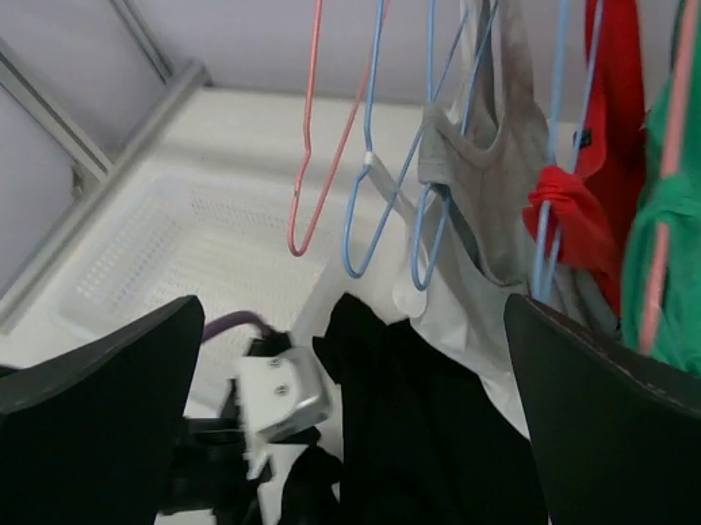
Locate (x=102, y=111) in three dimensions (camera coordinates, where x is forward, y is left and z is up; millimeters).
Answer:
(971, 461, 281)

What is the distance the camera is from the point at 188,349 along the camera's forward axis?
0.456ft

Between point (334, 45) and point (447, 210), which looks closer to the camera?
point (447, 210)

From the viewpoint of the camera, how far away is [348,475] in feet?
1.797

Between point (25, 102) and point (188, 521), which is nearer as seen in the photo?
point (188, 521)

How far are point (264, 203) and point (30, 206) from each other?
0.451 m

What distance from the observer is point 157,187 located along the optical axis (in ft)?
2.490

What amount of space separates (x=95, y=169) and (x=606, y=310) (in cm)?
79.6

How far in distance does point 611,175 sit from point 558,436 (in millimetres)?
372

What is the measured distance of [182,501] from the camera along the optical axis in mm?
329

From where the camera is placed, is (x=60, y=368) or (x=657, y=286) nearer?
(x=60, y=368)

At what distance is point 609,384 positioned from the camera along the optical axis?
0.089 m

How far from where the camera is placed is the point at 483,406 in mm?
535

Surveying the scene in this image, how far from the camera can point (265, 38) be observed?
2.957 feet

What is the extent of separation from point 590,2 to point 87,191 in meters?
0.790

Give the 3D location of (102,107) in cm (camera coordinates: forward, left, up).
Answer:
(97.0, 46.1, 28.8)

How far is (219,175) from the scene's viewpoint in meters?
0.885
